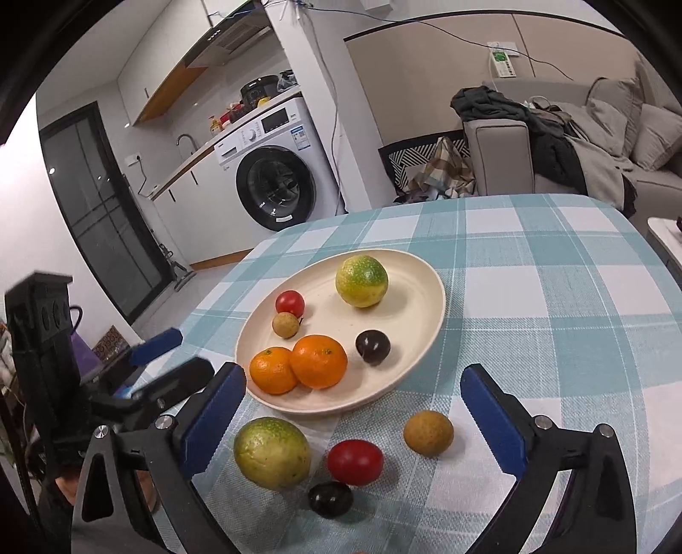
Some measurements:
Would placing the yellow-green citrus located at 362,281 require less free space than placing the dark plum located at 373,347?
A) no
B) yes
=> A) no
If you moved each item into the custom-cut foam slot meant for the other, which would refuse to go in, the dark plum located at 373,347 or the yellow-green citrus located at 362,281?
A) the dark plum
B) the yellow-green citrus
=> B) the yellow-green citrus
Which of the small dark fruit located at 330,499 or the dark plum located at 373,347 would a ball rolled straight from the camera at constant speed hit first, if aimed at each in turn?
A) the small dark fruit
B) the dark plum
=> A) the small dark fruit
